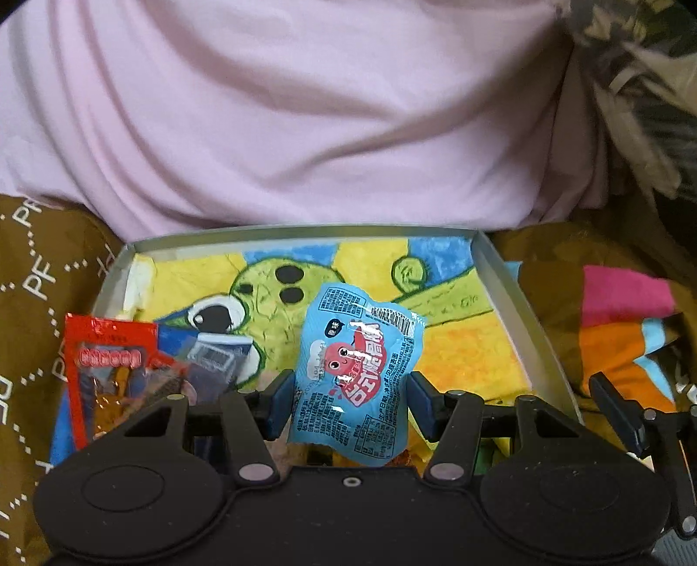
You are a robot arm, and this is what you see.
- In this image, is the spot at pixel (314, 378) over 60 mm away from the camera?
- yes
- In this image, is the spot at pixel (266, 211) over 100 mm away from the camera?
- yes
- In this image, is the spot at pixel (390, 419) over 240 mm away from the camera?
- no
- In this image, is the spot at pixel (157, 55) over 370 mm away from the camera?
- no
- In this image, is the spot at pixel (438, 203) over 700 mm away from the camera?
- no
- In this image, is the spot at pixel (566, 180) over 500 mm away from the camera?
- no
